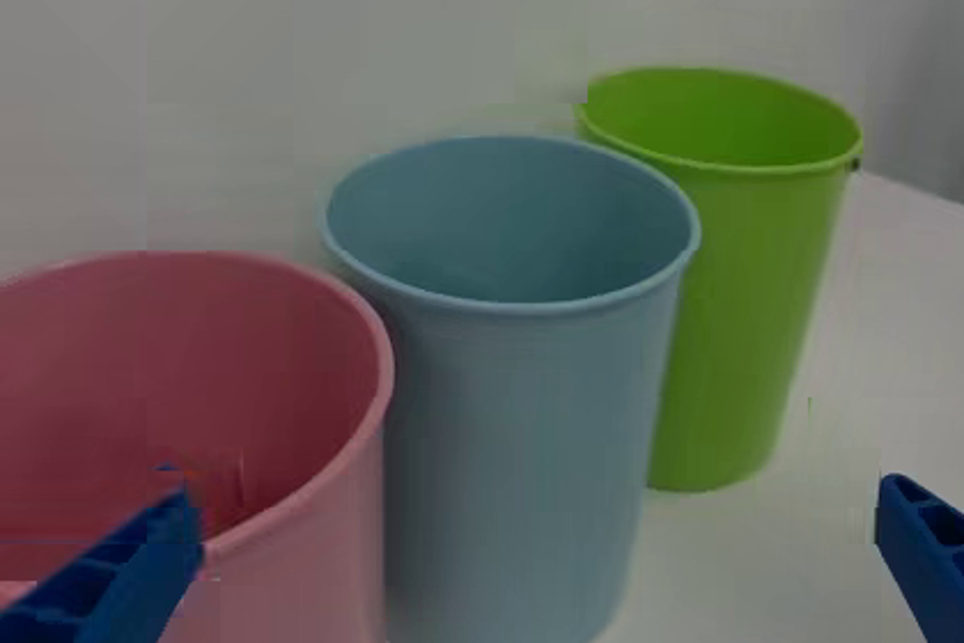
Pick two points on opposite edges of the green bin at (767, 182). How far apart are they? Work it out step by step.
Actual size ≈ 23.4 cm
Edges: (707, 69), (779, 427)
Apparent size = √((779 - 707)² + (427 - 69)²) = 365 px
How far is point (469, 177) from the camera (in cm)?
46.7
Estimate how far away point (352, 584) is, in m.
0.29
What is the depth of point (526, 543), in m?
0.39
